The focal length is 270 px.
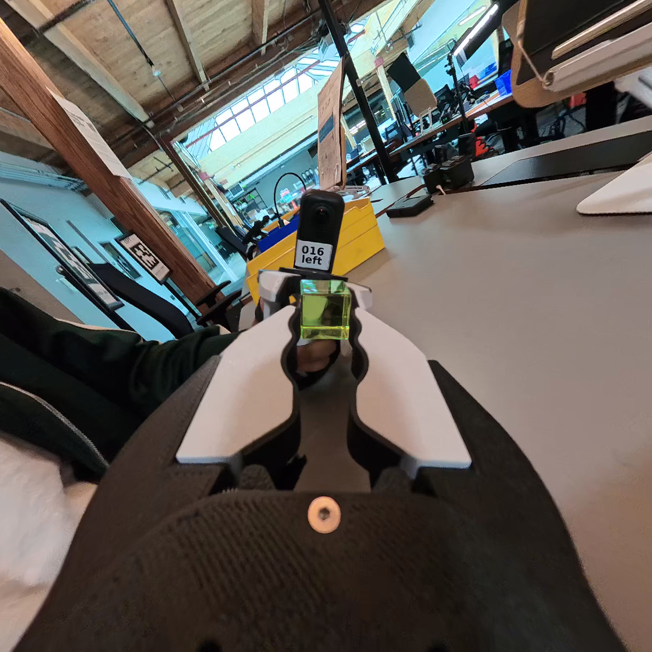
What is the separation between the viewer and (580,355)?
182 mm

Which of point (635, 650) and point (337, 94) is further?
point (337, 94)

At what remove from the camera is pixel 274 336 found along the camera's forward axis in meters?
0.106

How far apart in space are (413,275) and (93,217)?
20.656 feet

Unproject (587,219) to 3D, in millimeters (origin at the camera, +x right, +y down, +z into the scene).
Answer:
(280, -114, 293)

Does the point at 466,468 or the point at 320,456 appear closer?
the point at 466,468

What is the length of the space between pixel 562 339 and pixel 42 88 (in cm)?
228.2

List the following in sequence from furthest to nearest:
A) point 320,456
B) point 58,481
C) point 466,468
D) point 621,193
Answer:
point 621,193 > point 58,481 > point 320,456 > point 466,468

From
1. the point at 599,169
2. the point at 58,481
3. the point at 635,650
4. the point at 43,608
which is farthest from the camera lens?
the point at 599,169

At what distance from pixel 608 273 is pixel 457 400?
0.814ft

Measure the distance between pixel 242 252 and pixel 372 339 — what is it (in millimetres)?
2453

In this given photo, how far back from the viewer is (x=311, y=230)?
0.287 m

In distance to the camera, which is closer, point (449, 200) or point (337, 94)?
point (449, 200)

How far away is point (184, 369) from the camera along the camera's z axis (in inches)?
14.31

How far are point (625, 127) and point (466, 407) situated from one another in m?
0.638

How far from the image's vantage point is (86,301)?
135.94 inches

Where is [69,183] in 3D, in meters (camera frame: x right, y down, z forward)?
(-4.178, -2.320, 4.455)

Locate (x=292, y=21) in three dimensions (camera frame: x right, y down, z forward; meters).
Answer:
(-0.593, -5.396, 4.849)

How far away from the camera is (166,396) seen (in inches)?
14.26

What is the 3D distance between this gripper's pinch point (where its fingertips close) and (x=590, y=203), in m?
0.357

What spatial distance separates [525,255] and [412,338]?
6.16 inches

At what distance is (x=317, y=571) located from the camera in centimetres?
4.4

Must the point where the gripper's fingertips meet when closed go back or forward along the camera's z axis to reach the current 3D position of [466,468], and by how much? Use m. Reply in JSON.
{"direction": "back", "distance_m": 0.083}

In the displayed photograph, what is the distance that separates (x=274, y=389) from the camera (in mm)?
82

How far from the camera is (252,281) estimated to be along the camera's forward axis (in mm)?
535

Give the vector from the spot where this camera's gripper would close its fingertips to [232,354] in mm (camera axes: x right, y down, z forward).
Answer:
(-32, 17, -50)

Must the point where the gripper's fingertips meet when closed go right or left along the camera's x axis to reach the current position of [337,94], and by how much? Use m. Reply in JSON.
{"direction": "right", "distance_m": 0.046}
